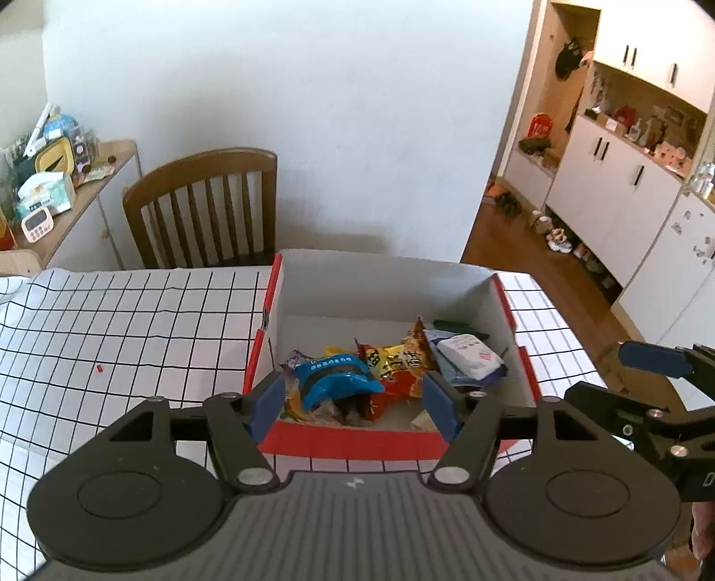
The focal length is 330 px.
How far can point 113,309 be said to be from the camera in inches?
16.75

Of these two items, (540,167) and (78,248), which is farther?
(540,167)

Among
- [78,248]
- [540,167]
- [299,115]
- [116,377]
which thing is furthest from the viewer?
[540,167]

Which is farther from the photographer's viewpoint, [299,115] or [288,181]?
[288,181]

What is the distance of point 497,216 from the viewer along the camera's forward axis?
2412mm

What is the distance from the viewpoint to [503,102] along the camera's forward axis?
3.158ft

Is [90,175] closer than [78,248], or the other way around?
[78,248]

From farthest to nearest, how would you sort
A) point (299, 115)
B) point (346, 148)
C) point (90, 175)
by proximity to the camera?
1. point (346, 148)
2. point (299, 115)
3. point (90, 175)

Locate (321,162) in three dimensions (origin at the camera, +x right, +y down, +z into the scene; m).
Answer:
(-0.112, -0.454, 1.062)

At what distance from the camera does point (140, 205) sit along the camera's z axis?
2.298ft

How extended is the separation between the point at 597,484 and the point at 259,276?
511 mm

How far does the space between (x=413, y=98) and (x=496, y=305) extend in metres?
0.847

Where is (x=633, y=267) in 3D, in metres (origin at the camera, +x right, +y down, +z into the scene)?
(1.731, -0.183, 1.524)

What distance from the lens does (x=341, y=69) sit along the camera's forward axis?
0.836m

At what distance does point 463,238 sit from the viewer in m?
1.411

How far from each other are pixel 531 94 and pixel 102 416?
325.1cm

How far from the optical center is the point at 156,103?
77.9 centimetres

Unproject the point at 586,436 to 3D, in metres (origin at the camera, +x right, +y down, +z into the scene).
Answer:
(0.062, 0.037, 0.067)

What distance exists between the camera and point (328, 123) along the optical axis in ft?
3.159

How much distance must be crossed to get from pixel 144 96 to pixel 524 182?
9.096ft

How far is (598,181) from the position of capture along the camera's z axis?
1703mm

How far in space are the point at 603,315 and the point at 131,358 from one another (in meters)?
2.323

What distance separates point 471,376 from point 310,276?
22.8 centimetres
